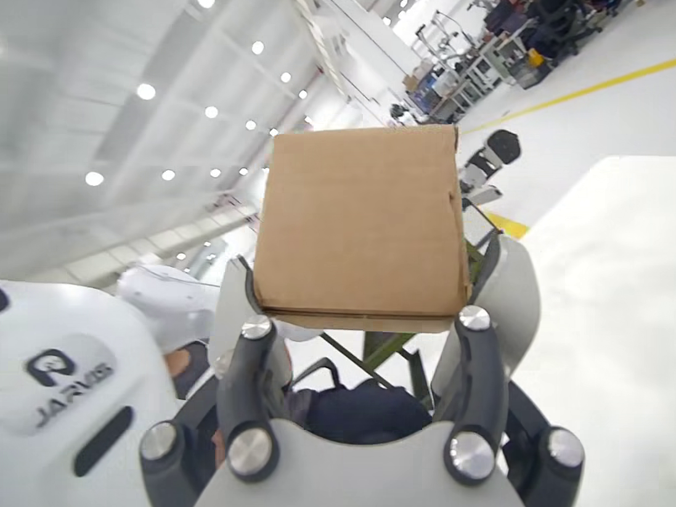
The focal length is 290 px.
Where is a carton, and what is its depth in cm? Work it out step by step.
Position in the image: (362, 226)
Edges: (257, 236), (463, 227)
Size in the image = sqrt((463 - 257)^2 + (236 - 227)^2) = 206 px
True size: about 7.8 cm
Depth = focal length * true size / size in the image = 290 * 7.8 / 206 = 11.0 cm
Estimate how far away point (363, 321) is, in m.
0.103
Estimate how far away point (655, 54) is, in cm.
172.7
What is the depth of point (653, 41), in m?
1.849
